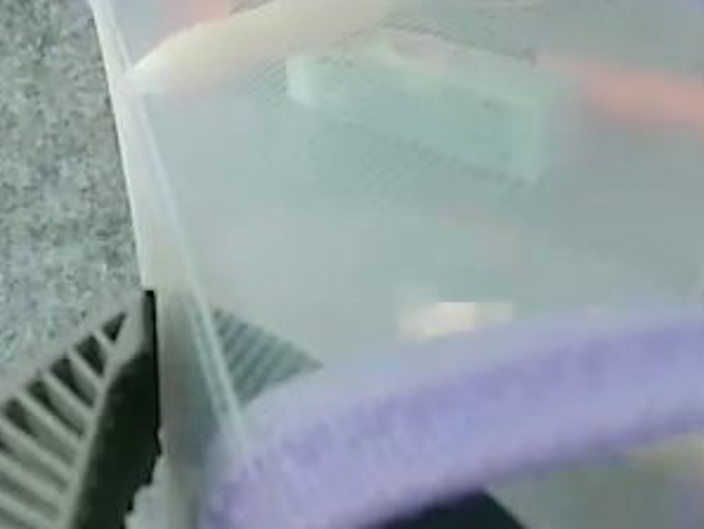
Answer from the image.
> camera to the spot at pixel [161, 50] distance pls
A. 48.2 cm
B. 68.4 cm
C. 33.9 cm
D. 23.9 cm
D
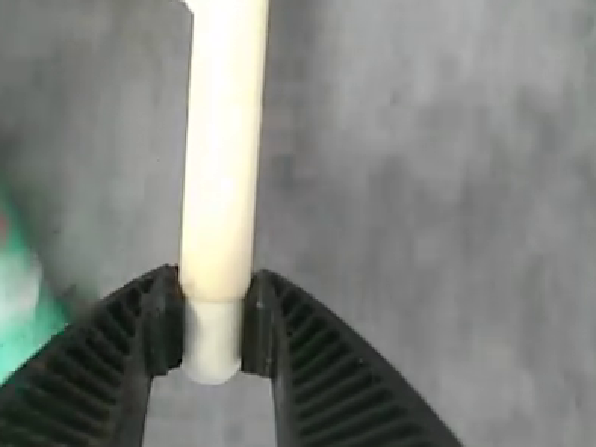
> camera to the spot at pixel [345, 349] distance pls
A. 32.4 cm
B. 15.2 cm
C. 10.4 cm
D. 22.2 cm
C
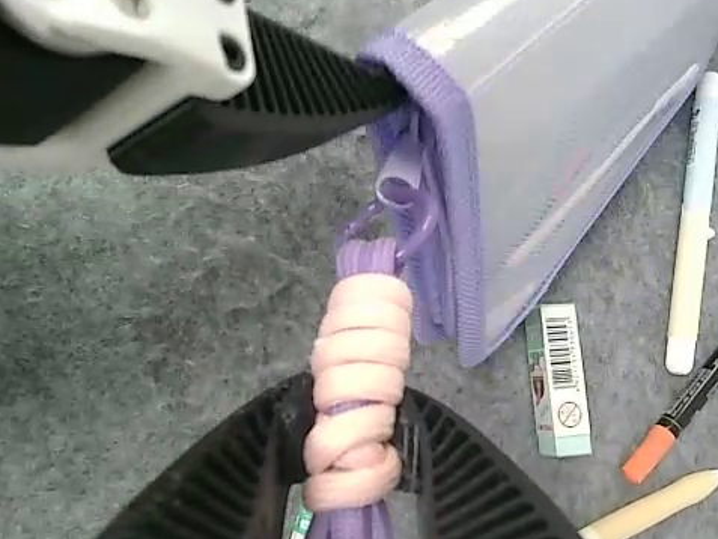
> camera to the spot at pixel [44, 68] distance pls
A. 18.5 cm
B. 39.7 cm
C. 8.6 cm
C
